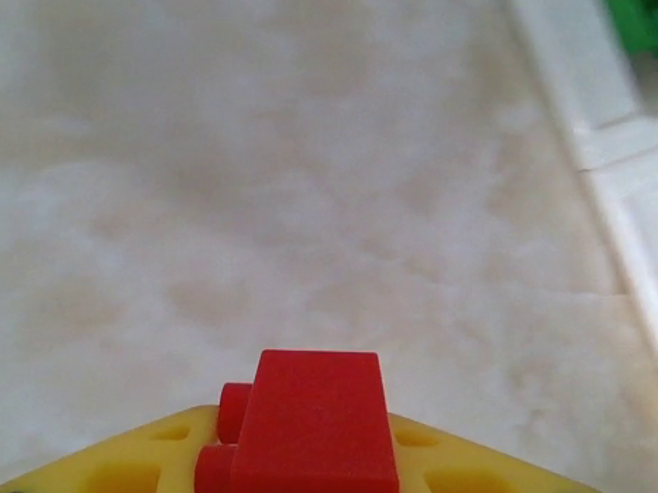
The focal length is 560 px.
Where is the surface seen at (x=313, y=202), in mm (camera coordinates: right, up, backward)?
(-6, 18, -222)

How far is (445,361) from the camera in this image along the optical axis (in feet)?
0.816

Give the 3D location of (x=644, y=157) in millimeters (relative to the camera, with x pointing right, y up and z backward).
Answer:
(129, 37, -235)

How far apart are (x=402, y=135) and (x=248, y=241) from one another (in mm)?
82

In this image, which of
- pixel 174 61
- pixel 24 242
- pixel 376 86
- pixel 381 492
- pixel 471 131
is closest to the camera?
pixel 381 492

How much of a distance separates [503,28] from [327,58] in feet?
0.308

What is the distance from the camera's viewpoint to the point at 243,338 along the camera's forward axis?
21.0 cm

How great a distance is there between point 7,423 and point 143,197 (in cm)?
8.8

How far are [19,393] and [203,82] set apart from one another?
127mm

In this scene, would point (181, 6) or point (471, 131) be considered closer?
point (181, 6)

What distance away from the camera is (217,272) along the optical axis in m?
0.206

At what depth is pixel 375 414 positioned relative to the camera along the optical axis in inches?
2.98

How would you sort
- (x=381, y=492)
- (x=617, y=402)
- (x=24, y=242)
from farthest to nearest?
(x=617, y=402)
(x=24, y=242)
(x=381, y=492)

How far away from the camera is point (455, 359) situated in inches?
9.88

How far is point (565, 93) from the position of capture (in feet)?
0.781

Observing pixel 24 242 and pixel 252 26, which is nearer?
pixel 24 242

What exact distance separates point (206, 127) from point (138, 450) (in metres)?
0.150

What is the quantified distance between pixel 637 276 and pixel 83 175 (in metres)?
0.237

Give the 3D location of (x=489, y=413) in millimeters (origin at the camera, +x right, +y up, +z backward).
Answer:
(73, -76, -259)

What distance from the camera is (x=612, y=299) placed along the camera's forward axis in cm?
29.1

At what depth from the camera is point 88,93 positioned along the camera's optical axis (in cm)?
18.7

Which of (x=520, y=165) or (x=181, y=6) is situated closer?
(x=181, y=6)

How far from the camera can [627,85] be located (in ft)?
0.758
